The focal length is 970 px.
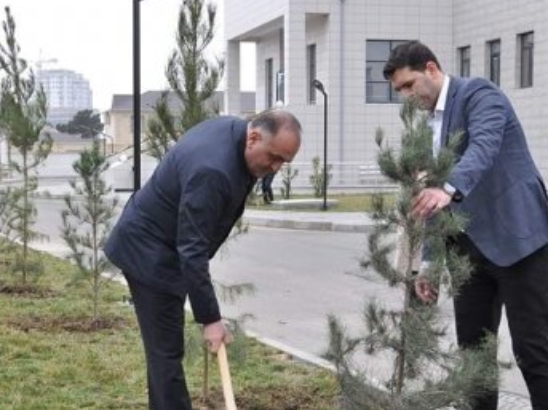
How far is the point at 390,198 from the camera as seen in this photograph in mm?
3889

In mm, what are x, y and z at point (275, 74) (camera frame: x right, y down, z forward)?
(68, -6160, 46027)

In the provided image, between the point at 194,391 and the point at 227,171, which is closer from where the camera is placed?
the point at 227,171

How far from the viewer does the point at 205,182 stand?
399cm

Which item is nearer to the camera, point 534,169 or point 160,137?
point 534,169

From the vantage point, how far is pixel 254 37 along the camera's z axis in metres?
45.6

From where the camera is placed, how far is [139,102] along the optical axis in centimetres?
1098

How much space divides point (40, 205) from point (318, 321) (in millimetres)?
25924

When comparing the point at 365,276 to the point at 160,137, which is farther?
the point at 160,137

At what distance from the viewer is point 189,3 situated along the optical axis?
22.4 ft

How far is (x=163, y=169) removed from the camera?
14.3 feet

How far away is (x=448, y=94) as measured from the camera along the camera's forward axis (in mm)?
4224

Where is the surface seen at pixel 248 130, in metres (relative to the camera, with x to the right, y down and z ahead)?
(-0.11, -0.31, 4.06)

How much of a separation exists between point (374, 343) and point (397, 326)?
0.12 meters

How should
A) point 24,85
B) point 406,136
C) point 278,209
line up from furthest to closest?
point 278,209 → point 24,85 → point 406,136

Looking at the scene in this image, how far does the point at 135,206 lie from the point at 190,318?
3.92 m

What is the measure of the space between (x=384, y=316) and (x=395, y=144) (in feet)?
2.25

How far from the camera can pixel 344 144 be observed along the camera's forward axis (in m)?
38.6

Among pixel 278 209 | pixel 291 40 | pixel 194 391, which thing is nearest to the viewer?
pixel 194 391

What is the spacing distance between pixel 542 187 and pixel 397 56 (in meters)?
0.84

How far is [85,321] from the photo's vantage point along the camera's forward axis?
336 inches

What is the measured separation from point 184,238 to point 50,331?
14.7ft

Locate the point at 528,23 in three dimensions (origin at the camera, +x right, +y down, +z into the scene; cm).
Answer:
(856, -613, 3337)
